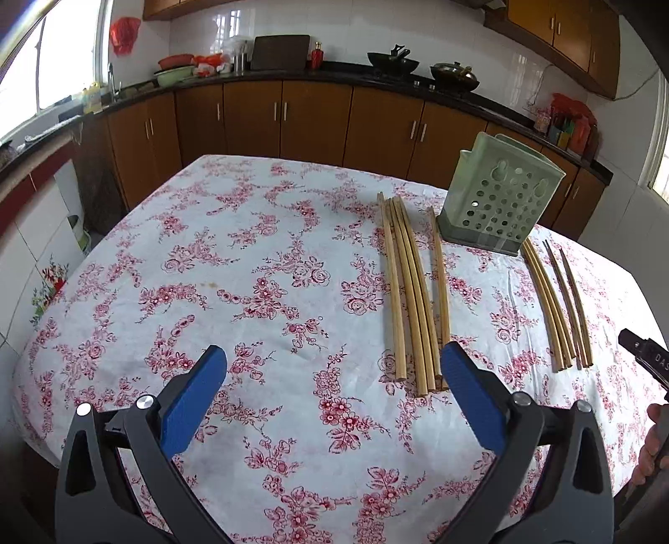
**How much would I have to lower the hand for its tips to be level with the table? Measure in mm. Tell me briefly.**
The drop is 48mm.

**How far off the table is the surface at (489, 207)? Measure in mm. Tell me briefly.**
It's 57mm up.

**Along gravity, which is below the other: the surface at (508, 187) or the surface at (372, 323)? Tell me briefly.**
It's the surface at (372, 323).

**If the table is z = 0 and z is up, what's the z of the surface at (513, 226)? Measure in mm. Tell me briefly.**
It's 42mm up.

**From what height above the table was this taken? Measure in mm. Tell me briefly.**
The camera is at 165mm.

